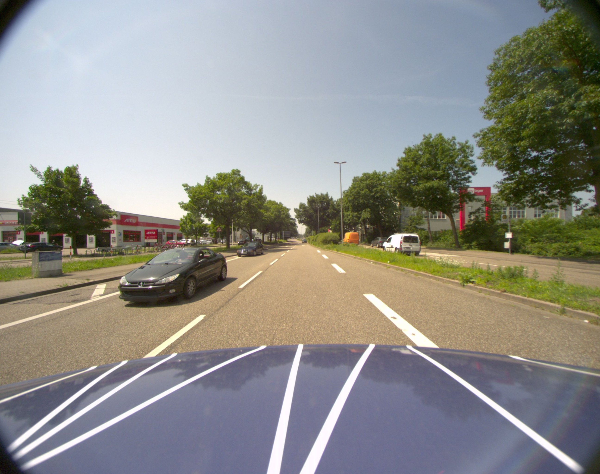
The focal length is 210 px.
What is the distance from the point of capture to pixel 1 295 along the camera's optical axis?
22.2ft

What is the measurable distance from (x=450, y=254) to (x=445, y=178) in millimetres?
11865

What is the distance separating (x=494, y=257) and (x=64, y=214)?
1459 inches

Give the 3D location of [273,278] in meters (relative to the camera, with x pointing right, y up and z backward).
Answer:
(-1.16, -1.67, -8.93)

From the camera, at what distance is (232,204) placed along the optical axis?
1113 inches

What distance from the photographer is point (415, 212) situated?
4542 cm

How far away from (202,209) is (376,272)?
22344 millimetres

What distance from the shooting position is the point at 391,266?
1014cm

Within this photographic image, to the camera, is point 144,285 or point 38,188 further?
point 38,188

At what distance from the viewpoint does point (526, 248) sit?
76.2ft

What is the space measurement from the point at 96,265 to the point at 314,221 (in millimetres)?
52585

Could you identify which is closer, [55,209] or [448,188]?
[55,209]

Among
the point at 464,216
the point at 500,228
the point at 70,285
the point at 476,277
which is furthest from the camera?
the point at 464,216

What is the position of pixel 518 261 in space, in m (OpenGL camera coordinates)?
(14.22, -1.46, -13.79)

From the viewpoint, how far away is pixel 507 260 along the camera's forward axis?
14630 millimetres

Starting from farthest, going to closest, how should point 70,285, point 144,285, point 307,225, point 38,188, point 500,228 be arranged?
point 307,225 > point 500,228 > point 38,188 > point 70,285 > point 144,285

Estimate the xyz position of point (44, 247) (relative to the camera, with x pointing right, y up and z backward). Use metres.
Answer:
(-36.98, -1.19, -30.32)

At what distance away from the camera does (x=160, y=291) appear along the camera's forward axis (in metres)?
5.05

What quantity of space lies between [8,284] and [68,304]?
4847 millimetres

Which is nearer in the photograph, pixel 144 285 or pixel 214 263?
pixel 144 285

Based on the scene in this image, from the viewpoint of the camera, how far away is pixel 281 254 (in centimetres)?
2134

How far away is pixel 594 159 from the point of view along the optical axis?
1217 cm

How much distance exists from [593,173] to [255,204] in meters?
26.7
